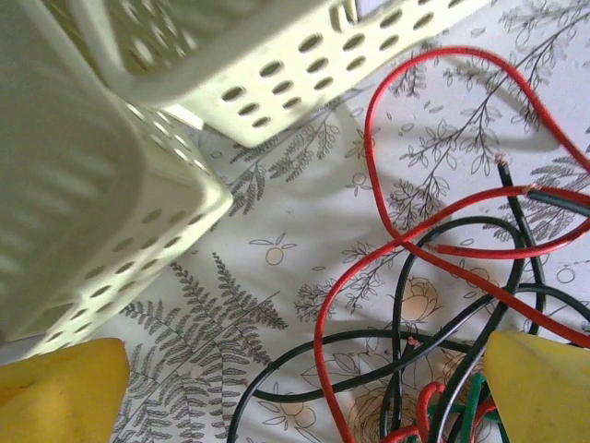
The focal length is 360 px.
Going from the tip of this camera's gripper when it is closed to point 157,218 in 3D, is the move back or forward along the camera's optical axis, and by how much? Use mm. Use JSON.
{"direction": "forward", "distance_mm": 31}

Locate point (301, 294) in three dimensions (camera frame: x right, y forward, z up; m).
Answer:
(0.002, 0.163, -0.033)

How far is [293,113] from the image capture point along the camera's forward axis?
0.154 m

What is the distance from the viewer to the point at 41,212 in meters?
0.194

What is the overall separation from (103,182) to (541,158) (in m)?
0.205

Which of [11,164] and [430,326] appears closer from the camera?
[430,326]

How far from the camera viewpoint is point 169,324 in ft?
0.580

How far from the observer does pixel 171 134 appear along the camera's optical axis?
0.478 feet

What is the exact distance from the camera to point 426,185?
0.154m

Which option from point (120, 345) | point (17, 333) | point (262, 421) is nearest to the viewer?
point (120, 345)

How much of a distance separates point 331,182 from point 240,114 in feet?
0.172

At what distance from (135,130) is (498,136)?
0.138 metres

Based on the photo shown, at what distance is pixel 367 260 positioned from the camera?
155mm

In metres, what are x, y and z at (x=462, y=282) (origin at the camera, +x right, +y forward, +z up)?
(0.068, 0.148, -0.025)

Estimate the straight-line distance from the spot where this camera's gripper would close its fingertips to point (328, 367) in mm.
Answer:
72

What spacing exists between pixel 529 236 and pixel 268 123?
11.4cm

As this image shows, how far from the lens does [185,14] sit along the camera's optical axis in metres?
0.182

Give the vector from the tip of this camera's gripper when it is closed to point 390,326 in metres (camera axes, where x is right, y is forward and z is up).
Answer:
(0.038, 0.060, -0.010)

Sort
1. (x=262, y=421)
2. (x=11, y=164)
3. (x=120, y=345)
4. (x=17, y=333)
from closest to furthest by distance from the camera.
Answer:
(x=120, y=345) < (x=17, y=333) < (x=262, y=421) < (x=11, y=164)

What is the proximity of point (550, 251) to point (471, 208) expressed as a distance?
0.032m

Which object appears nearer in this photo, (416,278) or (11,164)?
(416,278)

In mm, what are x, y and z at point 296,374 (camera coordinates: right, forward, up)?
(-1, 161, -68)

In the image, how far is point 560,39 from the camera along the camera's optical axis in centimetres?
14.6

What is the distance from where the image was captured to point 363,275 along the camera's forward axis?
0.157m

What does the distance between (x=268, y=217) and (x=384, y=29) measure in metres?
0.090

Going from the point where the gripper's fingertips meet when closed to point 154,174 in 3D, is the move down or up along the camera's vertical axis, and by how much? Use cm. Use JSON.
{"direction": "up", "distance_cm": 4.7}
